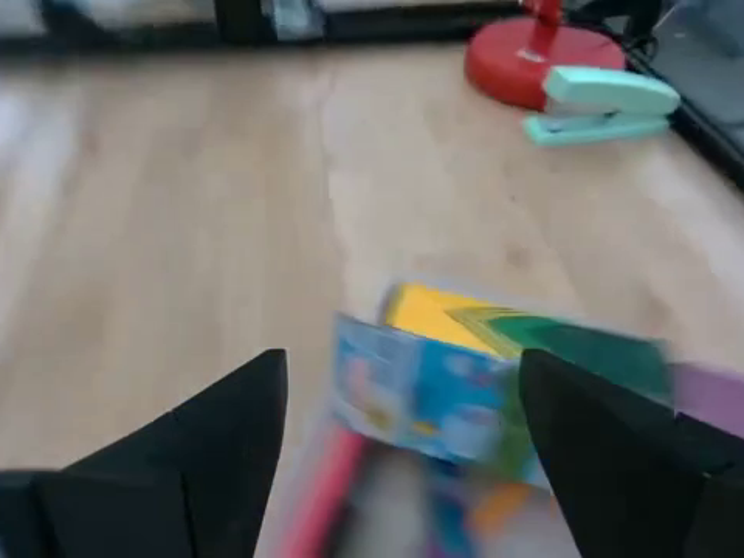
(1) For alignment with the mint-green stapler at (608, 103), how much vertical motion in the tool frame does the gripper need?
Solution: Just 5.0 cm up.
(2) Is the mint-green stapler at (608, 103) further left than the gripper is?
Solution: No.
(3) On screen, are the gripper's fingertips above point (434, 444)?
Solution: Yes.
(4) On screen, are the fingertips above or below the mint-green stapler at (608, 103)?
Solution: The fingertips appear below the mint-green stapler at (608, 103) in the image.
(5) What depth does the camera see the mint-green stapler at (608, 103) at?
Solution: 39.0 cm.
